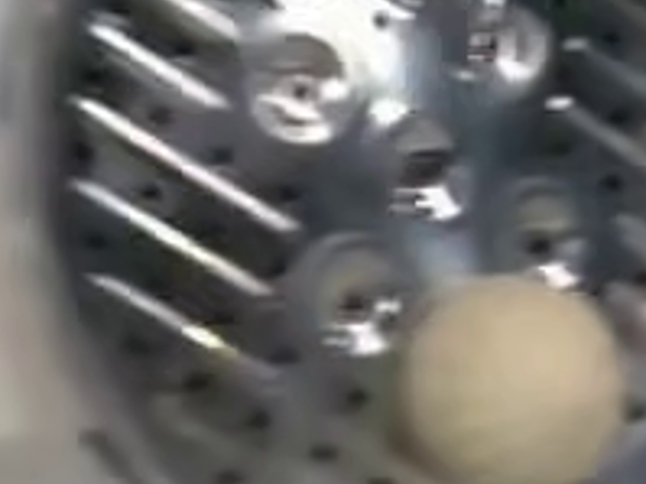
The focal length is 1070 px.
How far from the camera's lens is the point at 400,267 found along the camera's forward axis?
37.6 centimetres

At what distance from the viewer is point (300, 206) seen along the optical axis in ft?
1.20

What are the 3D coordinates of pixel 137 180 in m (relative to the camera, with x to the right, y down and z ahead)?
(-0.060, -0.019, 0.345)

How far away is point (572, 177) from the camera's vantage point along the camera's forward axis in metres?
0.40

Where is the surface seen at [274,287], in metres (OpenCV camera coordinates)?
(-0.017, 0.016, 0.360)

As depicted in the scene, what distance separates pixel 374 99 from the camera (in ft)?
1.23

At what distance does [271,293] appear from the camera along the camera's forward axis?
0.36m

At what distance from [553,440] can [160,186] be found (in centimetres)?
15.0

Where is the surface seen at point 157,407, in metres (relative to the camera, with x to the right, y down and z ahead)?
(-0.054, 0.054, 0.343)

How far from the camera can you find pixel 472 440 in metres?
0.35

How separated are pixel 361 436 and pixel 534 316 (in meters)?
0.07

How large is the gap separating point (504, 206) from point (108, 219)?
141 millimetres

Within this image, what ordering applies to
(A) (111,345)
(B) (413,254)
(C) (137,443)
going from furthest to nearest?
(B) (413,254), (A) (111,345), (C) (137,443)

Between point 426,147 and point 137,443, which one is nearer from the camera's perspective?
point 137,443

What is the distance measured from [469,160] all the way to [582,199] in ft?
0.15

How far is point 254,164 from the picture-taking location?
35.9cm

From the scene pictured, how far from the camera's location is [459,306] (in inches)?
14.19

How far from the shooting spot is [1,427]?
0.929ft

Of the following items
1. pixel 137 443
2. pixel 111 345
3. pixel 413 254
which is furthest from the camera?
pixel 413 254

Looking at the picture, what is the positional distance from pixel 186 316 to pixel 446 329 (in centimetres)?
8.5

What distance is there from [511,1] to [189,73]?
12.0 centimetres

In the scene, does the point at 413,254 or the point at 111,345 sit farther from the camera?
the point at 413,254

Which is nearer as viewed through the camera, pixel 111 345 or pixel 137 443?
pixel 137 443
